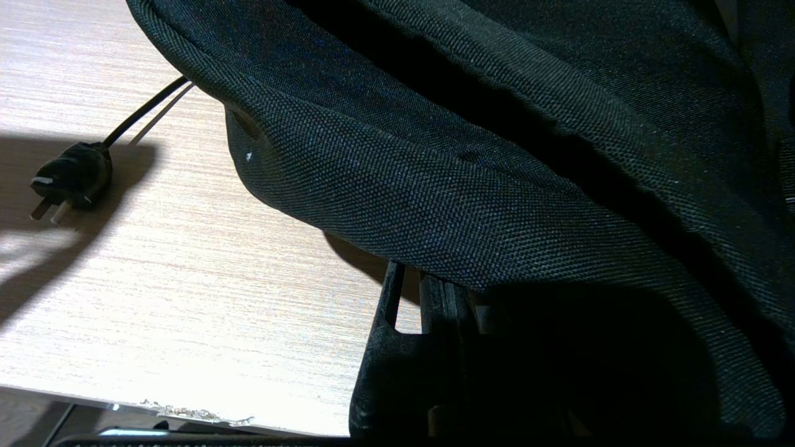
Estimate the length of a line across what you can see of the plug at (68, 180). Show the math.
True size ≈ 3.3 cm
Edge pixels: (53, 159), (87, 208)
Size in pixels = sqrt((87 - 53)^2 + (208 - 159)^2) = 60 px
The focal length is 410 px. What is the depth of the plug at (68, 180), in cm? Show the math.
Depth = focal length * true size / size in pixels = 410 * 3.3 / 60 = 22.6 cm
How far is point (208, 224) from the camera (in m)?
0.24
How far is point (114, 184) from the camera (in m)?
0.25
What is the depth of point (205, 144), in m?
0.27
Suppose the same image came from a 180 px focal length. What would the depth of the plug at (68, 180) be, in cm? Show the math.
Depth = focal length * true size / size in pixels = 180 * 3.3 / 60 = 9.9 cm
